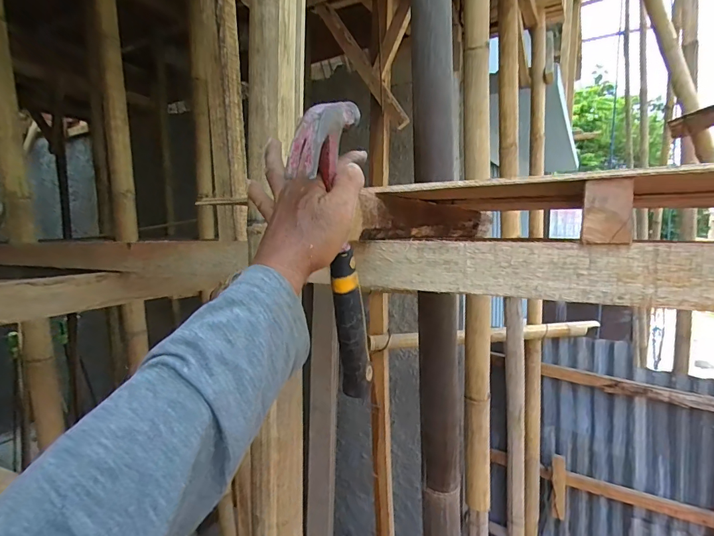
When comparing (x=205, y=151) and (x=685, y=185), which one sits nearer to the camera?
(x=685, y=185)

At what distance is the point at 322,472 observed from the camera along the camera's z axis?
238.8 cm

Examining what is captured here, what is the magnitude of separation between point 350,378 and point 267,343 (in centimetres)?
15.8

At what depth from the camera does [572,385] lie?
205.5 cm

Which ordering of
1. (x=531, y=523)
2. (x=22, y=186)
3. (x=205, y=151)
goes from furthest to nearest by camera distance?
(x=531, y=523), (x=205, y=151), (x=22, y=186)

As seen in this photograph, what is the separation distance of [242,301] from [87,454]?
0.115 meters

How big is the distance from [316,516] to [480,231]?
86.00 inches

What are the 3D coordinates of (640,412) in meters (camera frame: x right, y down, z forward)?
(1.322, 0.674, 1.876)

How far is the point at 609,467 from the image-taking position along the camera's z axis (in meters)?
1.980

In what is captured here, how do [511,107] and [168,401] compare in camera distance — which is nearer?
[168,401]

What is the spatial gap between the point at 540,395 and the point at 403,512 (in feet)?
3.937

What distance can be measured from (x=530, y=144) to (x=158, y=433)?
2154 millimetres

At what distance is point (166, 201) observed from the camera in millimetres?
2506

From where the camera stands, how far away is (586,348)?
6.554 feet

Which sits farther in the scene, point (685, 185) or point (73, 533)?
point (685, 185)

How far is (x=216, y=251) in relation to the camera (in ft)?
2.235

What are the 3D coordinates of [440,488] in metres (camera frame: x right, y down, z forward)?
(0.187, 0.492, 0.896)

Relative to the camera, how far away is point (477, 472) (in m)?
1.282

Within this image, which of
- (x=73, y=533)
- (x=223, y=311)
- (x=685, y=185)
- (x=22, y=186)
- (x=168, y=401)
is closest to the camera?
(x=73, y=533)

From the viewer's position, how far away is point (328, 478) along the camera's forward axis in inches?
94.16

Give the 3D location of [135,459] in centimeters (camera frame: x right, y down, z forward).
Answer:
(-11.2, 9.7, 20.4)

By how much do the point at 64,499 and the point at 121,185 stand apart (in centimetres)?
152.0

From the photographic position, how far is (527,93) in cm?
202.0
